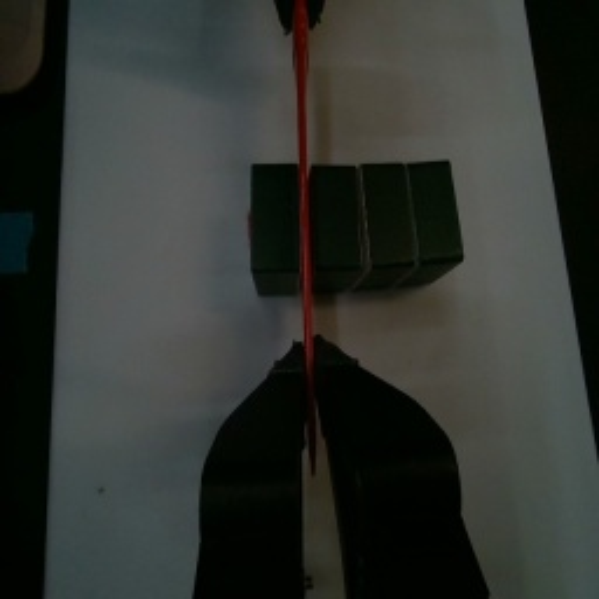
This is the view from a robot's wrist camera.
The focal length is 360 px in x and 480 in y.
Taking depth into account, the surface at (270, 359) and the roll at (375, 228) are 6.0cm apart.
The distance from the camera to the roll at (375, 228) is 13.5cm.
The real-world distance between the surface at (40, 239) and the surface at (132, 76) is approximately 7.3cm.
Measured in 3D, the distance from the surface at (73, 146) to the surface at (209, 43) is 7.5cm.
The scene depth at the surface at (209, 43) is 18.1cm.
From where the picture was taken, the surface at (132, 76) is about 17.6cm away.
In this image, the depth of the surface at (87, 469) is roughly 14.2cm.
